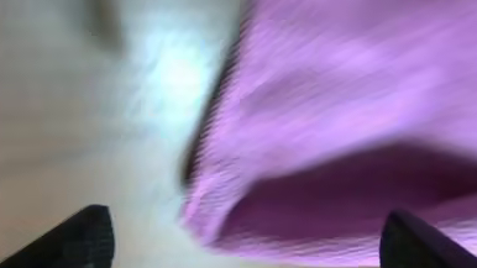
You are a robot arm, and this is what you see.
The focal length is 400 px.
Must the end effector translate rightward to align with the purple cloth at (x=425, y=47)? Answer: yes
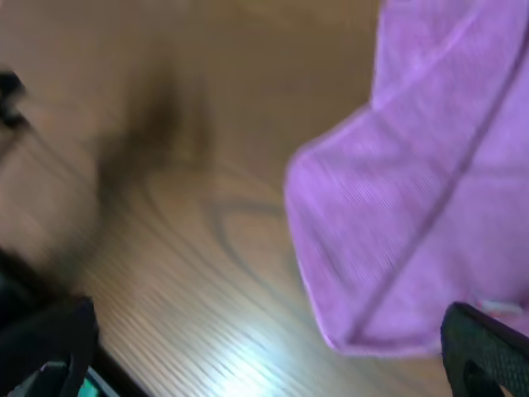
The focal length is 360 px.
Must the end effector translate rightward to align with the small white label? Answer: yes
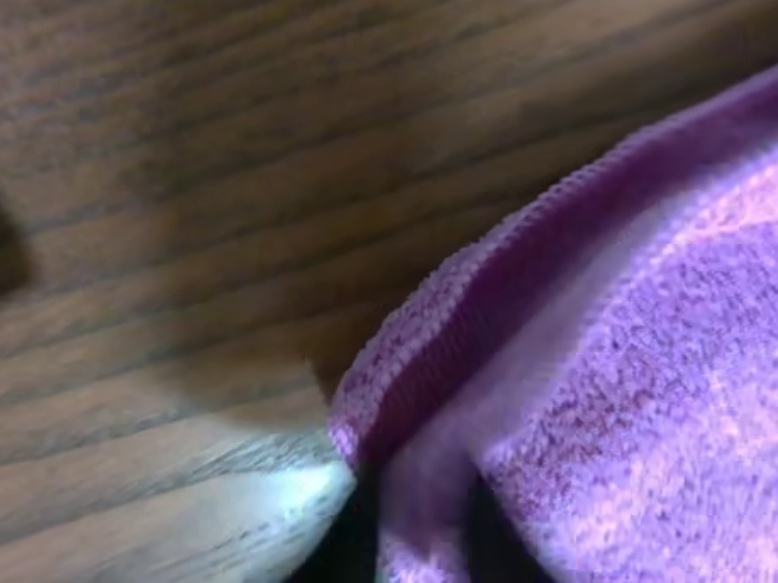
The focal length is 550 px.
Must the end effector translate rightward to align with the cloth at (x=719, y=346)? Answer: yes
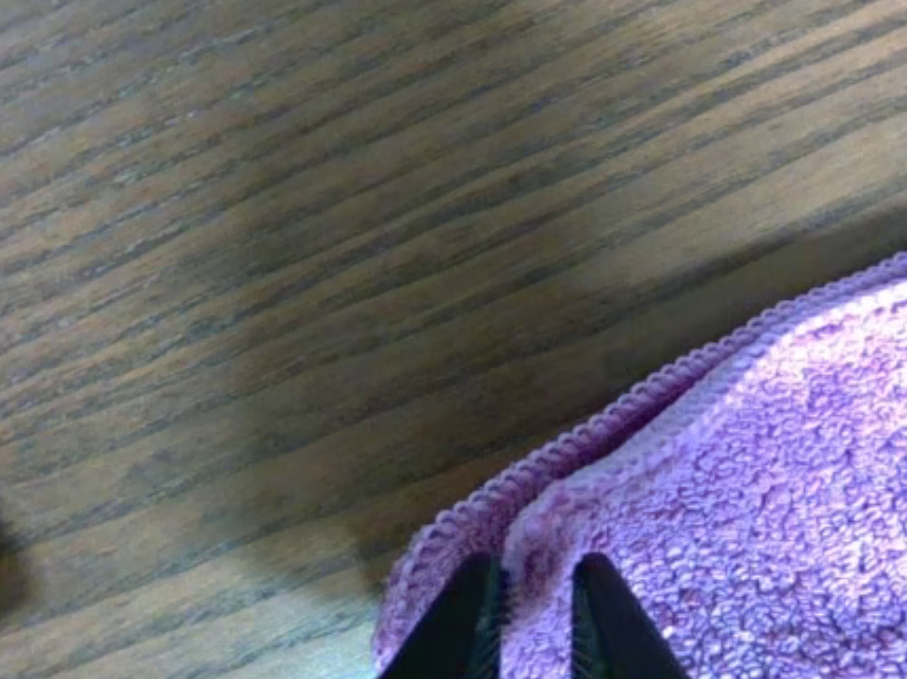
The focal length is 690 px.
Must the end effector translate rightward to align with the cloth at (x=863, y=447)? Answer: yes
